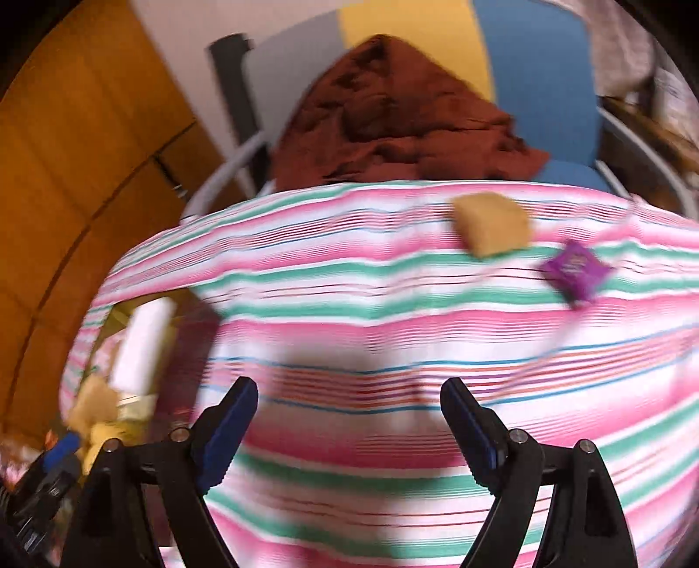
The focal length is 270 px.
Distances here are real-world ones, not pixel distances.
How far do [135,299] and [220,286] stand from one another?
5.63 inches

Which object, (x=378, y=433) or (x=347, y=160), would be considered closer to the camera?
(x=378, y=433)

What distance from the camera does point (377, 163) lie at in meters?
0.571

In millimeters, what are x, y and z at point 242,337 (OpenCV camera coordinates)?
(-98, 29, 237)

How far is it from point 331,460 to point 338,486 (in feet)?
0.063

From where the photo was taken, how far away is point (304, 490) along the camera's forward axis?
0.502 feet

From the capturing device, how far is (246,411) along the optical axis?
3.75 inches

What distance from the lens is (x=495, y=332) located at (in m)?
0.172

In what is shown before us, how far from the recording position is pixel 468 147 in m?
0.387

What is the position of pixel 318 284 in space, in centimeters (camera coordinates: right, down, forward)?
(-2.7, -2.0, 25.1)

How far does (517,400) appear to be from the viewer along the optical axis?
14.3 cm

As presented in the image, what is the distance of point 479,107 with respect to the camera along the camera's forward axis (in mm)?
429

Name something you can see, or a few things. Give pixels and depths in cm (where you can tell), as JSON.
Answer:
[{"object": "tan sponge", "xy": [492, 223], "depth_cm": 18.3}, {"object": "tray", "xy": [113, 316]}, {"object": "purple packet", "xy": [577, 269], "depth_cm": 15.3}]

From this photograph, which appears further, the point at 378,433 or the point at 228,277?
the point at 228,277

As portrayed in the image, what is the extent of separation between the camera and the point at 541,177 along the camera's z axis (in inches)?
19.53

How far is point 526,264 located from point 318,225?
0.226 meters

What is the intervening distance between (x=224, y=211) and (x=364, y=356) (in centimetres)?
38.8

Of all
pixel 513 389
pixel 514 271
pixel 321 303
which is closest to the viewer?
pixel 513 389
